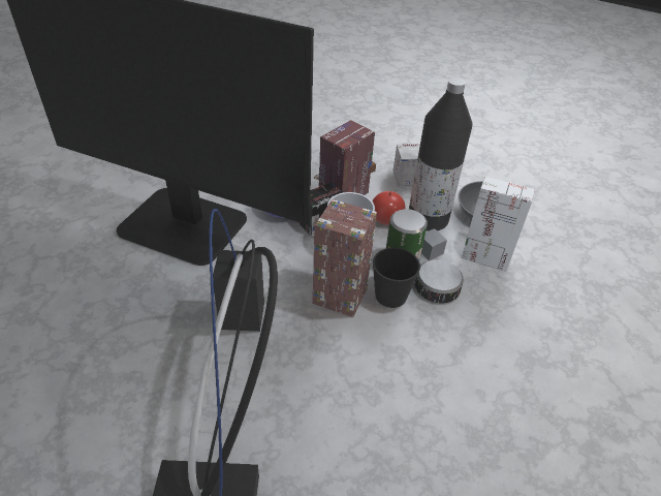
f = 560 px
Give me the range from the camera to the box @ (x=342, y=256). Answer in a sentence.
The camera sees the box @ (x=342, y=256) at a depth of 89.3 cm.
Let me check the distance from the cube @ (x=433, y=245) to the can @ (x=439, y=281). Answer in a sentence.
The distance from the cube @ (x=433, y=245) to the can @ (x=439, y=281) is 9.2 cm.
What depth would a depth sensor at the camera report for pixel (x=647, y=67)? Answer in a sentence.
The distance from the camera to pixel (x=647, y=67) is 177.4 cm.
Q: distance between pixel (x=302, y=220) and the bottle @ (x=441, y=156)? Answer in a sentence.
Between pixel (x=302, y=220) and the bottle @ (x=441, y=156), the distance is 28.6 cm.
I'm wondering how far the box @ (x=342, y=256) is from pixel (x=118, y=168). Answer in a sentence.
The actual distance between pixel (x=118, y=168) and the box @ (x=342, y=256) is close to 65.5 cm.
